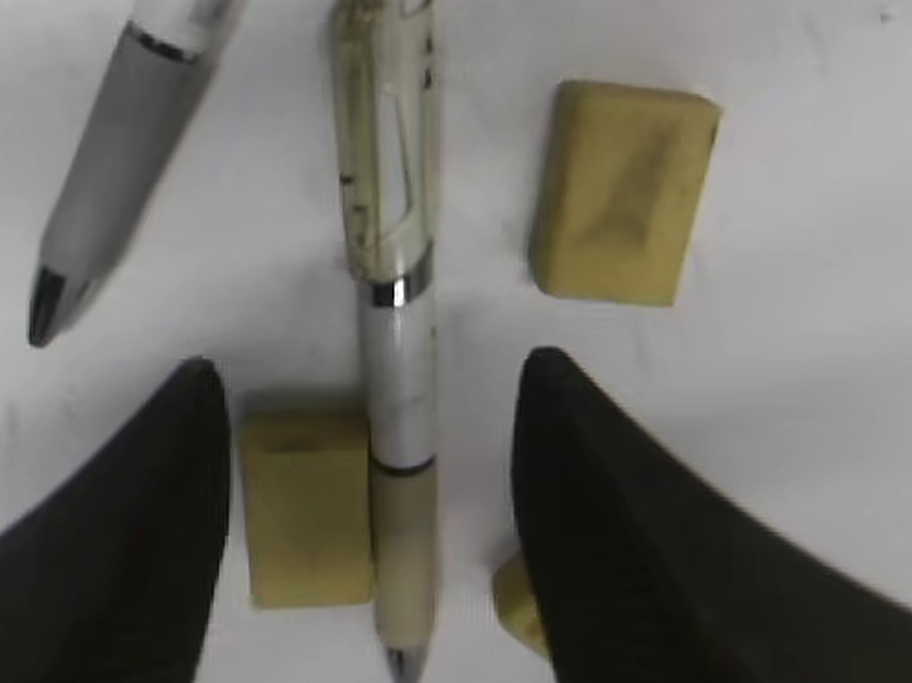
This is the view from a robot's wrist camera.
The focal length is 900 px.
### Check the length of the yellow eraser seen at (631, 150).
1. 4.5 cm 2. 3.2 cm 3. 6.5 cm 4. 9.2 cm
2

